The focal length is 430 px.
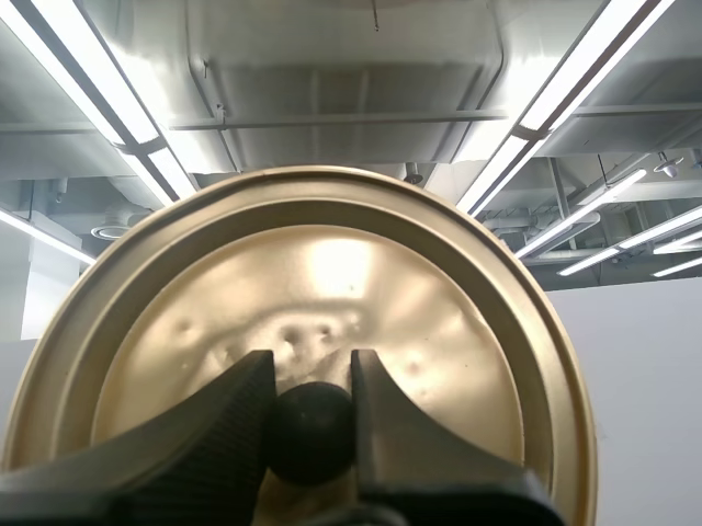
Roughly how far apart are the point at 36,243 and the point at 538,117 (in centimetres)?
278.1

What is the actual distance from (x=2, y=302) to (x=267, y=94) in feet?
6.549

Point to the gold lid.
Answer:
(329, 263)

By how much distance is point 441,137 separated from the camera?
1.858 m

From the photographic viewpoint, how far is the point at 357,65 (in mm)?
1471

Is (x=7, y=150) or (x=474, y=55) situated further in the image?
(x=7, y=150)

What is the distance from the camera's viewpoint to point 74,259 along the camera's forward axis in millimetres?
2881

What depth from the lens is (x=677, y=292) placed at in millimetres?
539

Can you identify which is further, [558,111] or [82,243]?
[82,243]

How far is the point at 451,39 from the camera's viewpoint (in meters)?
1.418

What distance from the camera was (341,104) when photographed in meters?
1.630

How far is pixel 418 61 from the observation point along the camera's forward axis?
1.485 m

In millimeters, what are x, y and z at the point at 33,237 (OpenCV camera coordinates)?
(-1915, -145, 2483)

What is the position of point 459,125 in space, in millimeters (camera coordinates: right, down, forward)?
(423, -578, 1799)

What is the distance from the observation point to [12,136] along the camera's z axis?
1835 mm

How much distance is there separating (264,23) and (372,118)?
54.9cm

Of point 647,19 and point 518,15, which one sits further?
point 518,15

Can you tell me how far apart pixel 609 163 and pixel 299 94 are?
2.362 metres
